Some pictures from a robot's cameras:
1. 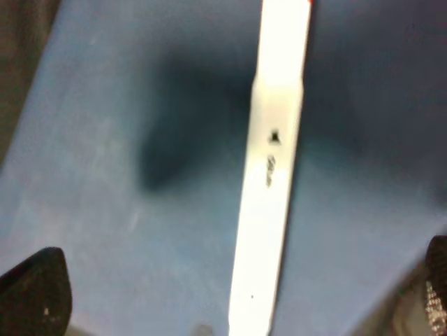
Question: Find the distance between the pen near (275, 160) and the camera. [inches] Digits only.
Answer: 6.3

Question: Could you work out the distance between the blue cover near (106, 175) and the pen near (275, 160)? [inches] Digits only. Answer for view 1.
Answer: 2.7

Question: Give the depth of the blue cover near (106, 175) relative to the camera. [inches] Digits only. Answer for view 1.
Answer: 6.8

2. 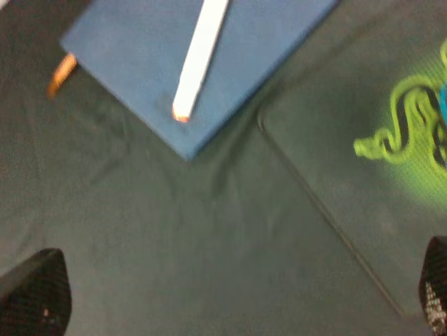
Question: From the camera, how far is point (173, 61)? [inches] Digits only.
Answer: 14.8

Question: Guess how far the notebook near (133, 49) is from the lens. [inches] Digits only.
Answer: 15.0

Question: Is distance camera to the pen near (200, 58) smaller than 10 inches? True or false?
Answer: false

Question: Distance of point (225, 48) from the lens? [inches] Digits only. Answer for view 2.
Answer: 14.6

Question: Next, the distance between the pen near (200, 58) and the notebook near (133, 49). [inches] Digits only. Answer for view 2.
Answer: 2.5

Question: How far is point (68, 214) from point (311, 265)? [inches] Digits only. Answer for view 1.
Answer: 4.2

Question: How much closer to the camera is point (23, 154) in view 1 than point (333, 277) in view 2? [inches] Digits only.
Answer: 8.6

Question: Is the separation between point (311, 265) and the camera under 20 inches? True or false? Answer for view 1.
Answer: true

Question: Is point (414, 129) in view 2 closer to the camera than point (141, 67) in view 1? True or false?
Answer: false

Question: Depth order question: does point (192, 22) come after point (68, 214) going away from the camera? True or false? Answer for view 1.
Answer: false

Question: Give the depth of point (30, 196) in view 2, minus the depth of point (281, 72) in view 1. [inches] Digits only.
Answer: 10.5

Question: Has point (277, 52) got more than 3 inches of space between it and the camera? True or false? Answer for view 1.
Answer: true

